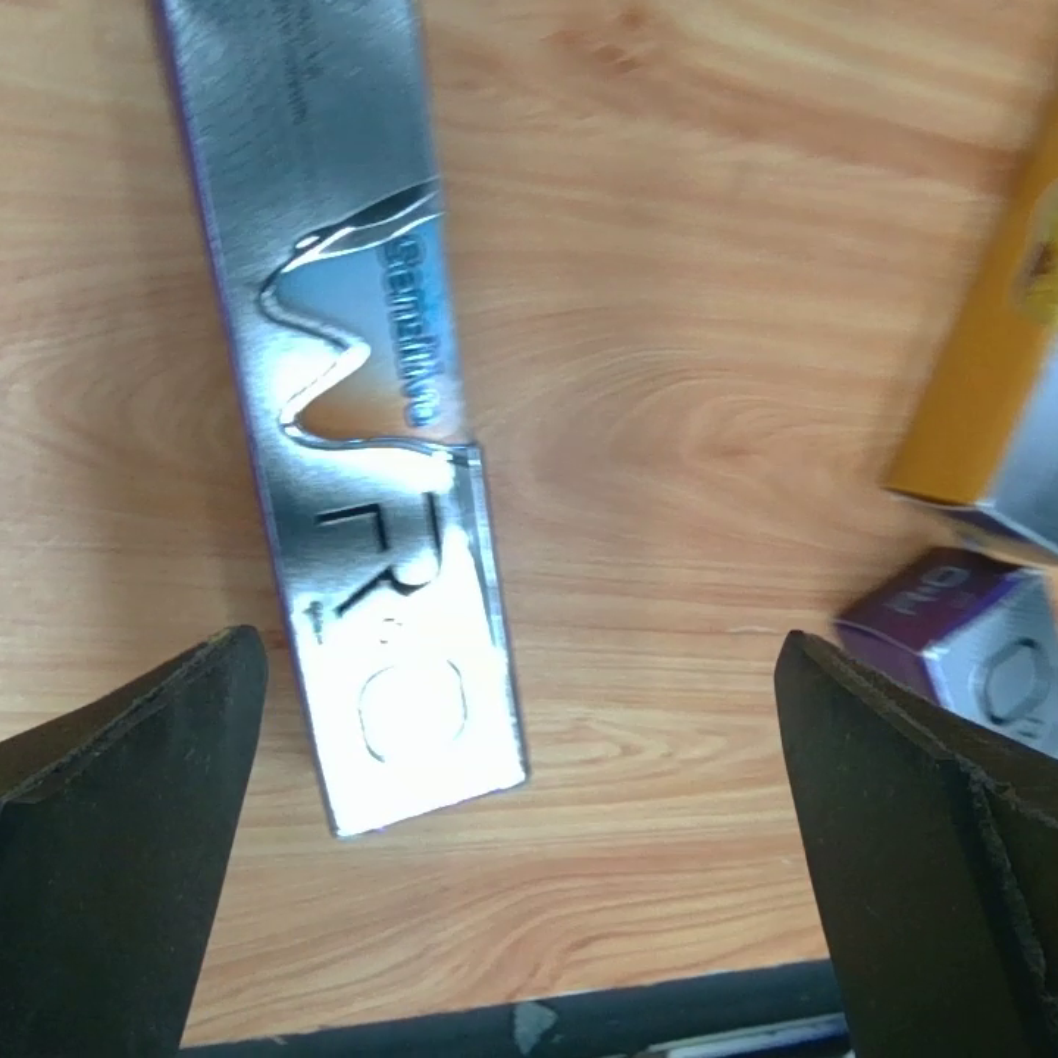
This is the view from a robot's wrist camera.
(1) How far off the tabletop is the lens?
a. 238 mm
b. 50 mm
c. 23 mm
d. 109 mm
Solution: a
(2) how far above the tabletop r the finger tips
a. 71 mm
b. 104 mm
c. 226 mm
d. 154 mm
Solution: b
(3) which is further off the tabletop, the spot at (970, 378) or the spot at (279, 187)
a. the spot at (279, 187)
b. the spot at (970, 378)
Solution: a
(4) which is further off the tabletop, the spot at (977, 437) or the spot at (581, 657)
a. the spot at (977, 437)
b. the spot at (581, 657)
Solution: a
